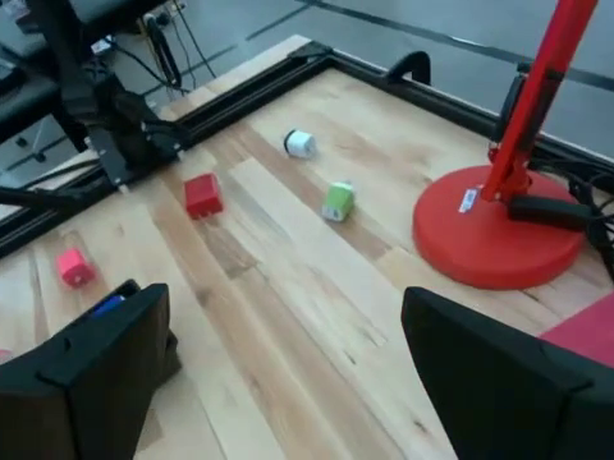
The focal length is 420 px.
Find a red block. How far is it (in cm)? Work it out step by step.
Pixel: (204, 196)
Edges: (186, 199), (218, 192)
Apparent size = √((218 - 186)² + (199 - 192)²) = 33 px
True size ≈ 4.6 cm
Depth = focal length × true size / apparent size = 420 × 4.6 / 33 = 58.5 cm
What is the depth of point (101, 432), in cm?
7.0
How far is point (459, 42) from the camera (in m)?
2.380
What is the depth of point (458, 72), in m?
2.208
